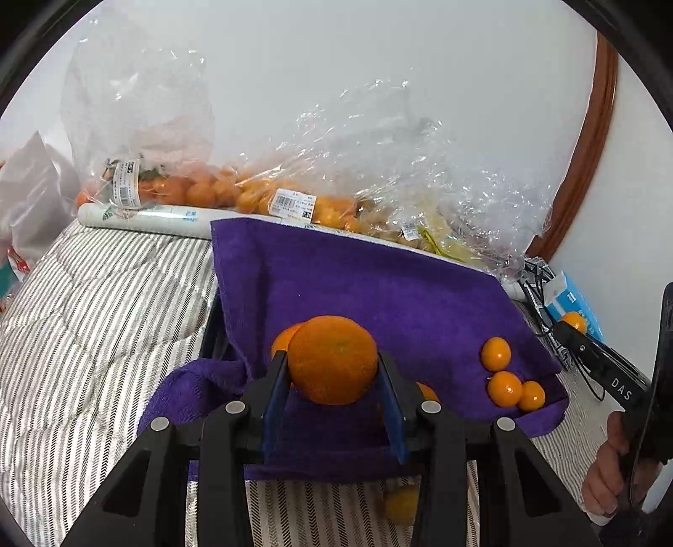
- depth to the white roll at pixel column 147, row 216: 219 mm
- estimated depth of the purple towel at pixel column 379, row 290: 262 mm
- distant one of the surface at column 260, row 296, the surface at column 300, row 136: The surface at column 300, row 136
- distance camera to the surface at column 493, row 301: 293 mm
